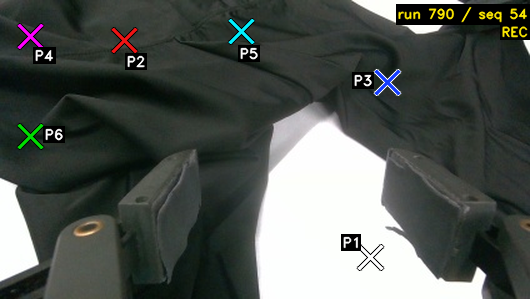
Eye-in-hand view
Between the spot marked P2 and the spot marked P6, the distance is 101 millimeters.
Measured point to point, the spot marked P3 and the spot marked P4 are 275 millimeters apart.
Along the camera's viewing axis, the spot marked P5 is 242 millimeters out.
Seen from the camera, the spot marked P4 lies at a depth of 187 millimeters.
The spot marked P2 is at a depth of 209 millimeters.
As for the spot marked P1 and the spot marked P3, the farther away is the spot marked P3.
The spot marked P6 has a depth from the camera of 148 millimeters.
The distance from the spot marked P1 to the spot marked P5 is 206 millimeters.
